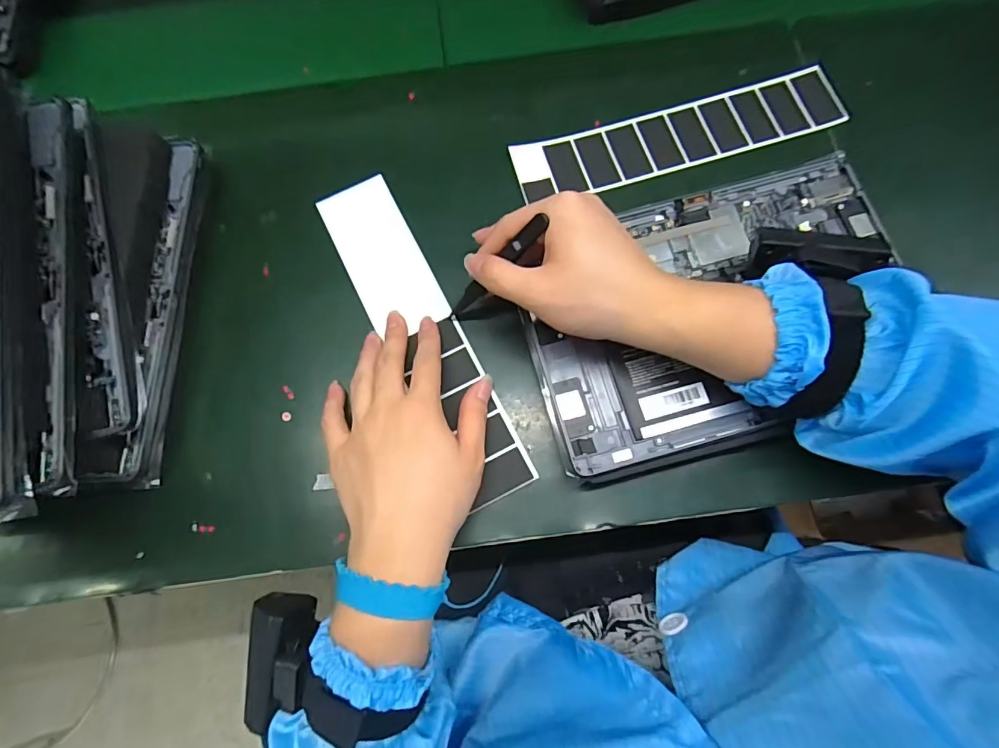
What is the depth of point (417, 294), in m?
0.351
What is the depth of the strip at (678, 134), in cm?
38.9
